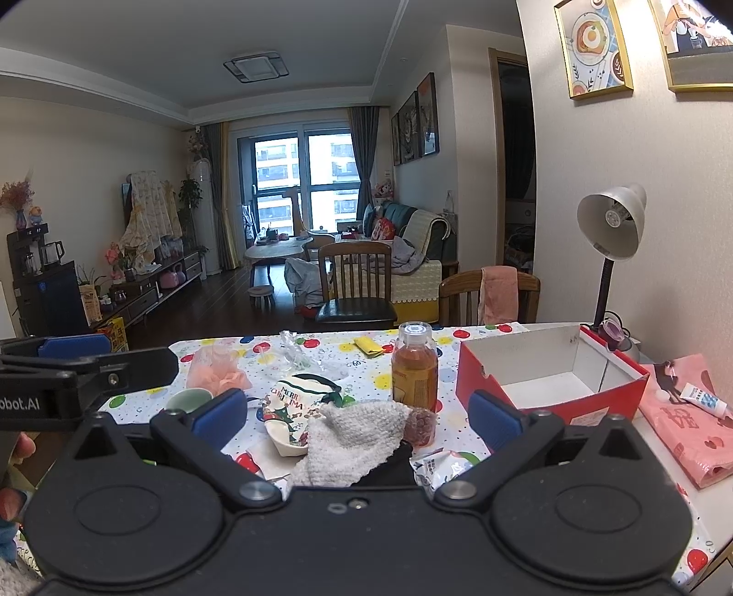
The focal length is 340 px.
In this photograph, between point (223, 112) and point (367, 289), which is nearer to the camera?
point (367, 289)

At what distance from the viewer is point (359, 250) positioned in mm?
2022

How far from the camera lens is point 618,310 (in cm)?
78.1

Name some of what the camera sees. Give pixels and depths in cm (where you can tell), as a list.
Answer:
- snack packet (440,466): 39.3 cm
- green cup (188,399): 50.5 cm
- juice bottle (416,367): 42.7 cm
- pink soft bag (692,427)
- Christmas-print dish (298,413): 53.4 cm
- open red box (550,381): 58.8 cm

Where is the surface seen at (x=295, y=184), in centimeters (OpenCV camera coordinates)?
(-94.6, -186.5, 472.4)

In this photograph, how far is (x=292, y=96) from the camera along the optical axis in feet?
12.12

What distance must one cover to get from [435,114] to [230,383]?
8.209 feet

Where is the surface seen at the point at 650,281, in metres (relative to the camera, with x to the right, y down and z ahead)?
(0.751, -0.080, 0.642)

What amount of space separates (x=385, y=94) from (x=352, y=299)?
9.517ft

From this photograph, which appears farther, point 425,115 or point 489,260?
point 425,115

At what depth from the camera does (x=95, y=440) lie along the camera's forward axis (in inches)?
2.78

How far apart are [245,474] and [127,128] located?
420.5 centimetres

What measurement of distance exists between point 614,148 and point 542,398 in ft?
2.44

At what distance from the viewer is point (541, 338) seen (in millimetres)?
576

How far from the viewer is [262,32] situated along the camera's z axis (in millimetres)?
2068

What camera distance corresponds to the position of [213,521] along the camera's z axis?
1.90 inches

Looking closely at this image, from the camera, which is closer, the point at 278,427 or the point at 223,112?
the point at 278,427

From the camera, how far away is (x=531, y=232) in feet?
11.17
